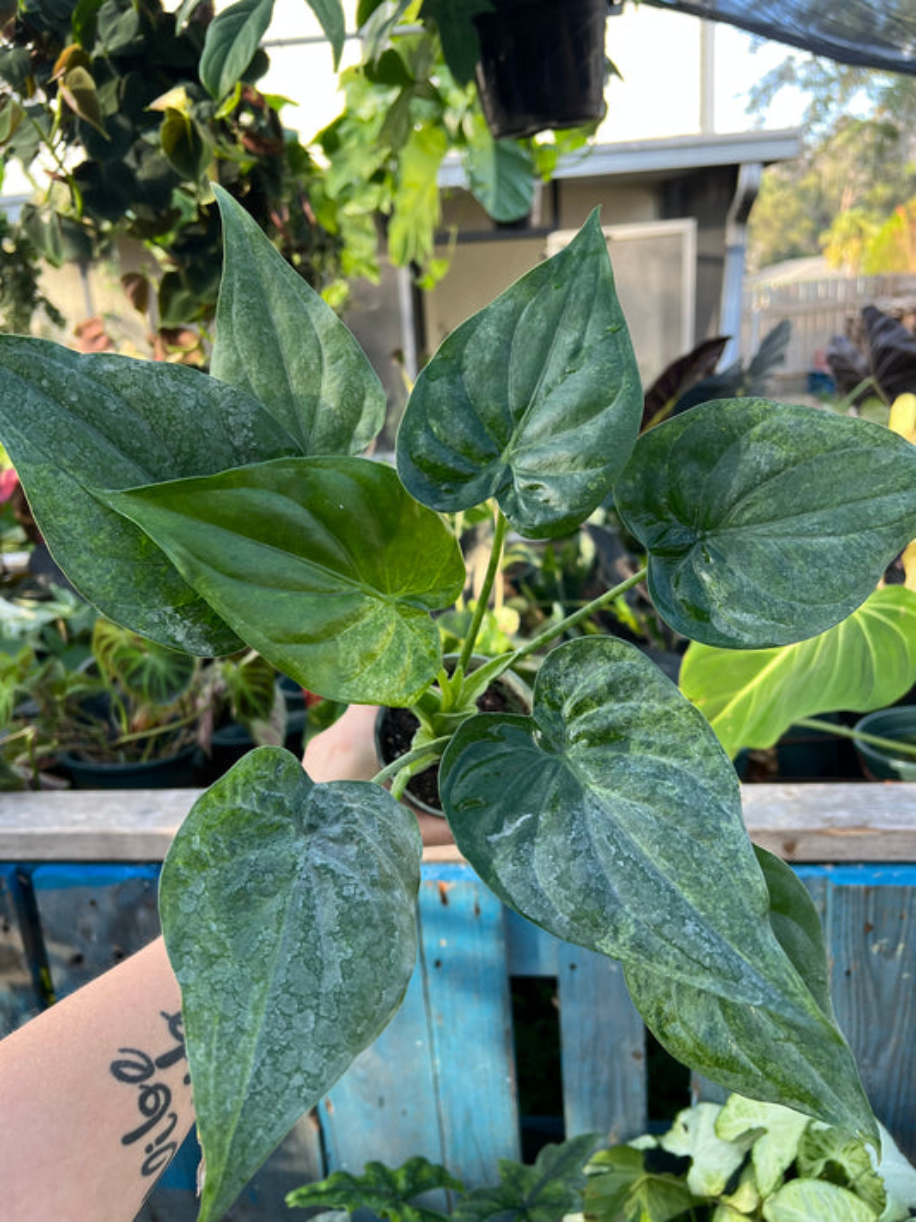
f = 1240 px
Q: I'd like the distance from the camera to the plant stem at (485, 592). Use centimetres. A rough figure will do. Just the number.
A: 64
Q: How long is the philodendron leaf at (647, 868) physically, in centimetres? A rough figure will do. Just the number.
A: 23
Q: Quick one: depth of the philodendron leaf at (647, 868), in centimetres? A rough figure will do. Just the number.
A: 50
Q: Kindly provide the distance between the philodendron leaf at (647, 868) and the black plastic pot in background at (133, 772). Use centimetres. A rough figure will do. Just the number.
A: 88
